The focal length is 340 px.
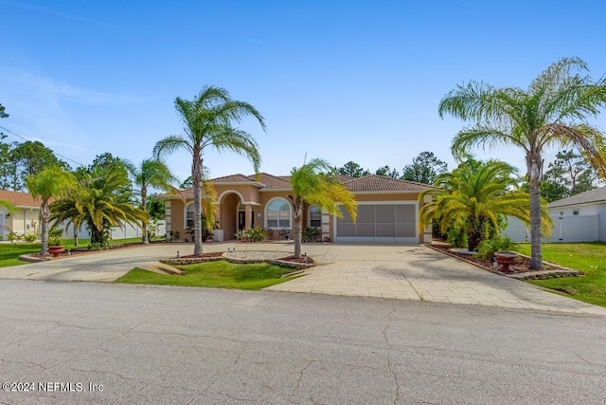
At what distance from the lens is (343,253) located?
55.8 ft

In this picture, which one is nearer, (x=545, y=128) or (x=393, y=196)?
(x=545, y=128)

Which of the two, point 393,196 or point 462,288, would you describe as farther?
point 393,196

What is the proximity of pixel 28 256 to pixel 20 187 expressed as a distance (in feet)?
152

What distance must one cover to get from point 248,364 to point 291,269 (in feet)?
26.9

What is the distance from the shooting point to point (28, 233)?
28375 millimetres

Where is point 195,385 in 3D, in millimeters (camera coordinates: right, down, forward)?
(-1182, 2010, 3725)

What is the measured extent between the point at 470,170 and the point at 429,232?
22.9ft

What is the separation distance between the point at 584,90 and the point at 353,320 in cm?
1087

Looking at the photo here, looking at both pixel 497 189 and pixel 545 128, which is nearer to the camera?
pixel 545 128

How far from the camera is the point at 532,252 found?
37.6ft

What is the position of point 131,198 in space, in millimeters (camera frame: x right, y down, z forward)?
(-10318, -227, 20328)

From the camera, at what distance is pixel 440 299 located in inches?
313

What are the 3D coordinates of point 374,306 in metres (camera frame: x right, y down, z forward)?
(1.53, 2.23, 7.26)

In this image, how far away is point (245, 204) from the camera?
24.6 m

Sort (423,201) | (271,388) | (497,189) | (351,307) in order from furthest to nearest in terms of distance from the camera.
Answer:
(423,201) → (497,189) → (351,307) → (271,388)

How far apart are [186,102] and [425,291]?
11758mm

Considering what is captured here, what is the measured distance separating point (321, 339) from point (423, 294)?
4.23 m

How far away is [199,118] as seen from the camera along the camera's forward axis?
46.1 ft

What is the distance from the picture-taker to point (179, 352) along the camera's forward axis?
4.68 metres

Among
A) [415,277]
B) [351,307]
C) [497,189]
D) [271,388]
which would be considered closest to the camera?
[271,388]

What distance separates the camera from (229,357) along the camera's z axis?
14.8 feet

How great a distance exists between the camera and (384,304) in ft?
24.4
